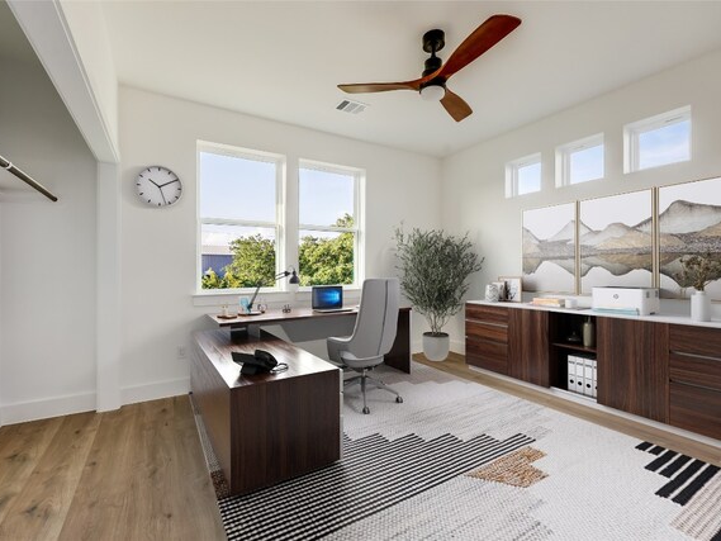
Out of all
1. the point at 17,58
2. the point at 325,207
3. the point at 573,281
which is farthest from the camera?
the point at 325,207

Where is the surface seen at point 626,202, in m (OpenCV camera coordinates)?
(2.49, -0.64, 3.36)

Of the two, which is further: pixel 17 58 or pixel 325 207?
pixel 325 207

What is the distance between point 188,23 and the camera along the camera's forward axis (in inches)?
97.1

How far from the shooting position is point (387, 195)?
193 inches

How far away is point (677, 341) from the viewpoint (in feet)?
8.58

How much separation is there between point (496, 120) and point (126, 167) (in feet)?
12.8

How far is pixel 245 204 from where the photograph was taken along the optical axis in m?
3.96

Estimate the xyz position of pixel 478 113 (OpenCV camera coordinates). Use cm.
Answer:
(129, -172, 391)

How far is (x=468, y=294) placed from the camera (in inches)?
197

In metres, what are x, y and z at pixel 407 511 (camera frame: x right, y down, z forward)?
(0.24, 1.22, 1.80)

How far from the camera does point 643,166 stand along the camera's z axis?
10.9 ft

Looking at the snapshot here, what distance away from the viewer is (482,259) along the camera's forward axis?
4.78 metres

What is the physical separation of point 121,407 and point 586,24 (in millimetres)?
4784

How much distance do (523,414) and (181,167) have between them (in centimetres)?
389

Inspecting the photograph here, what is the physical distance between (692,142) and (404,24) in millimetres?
2576

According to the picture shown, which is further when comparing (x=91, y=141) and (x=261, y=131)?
(x=261, y=131)

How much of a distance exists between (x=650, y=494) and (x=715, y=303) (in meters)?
1.79

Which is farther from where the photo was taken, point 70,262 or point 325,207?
point 325,207

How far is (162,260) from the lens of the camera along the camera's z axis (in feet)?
11.2

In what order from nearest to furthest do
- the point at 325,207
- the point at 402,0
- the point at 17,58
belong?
the point at 402,0 → the point at 17,58 → the point at 325,207

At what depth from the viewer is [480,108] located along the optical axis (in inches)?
149

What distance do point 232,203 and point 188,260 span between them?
80 cm
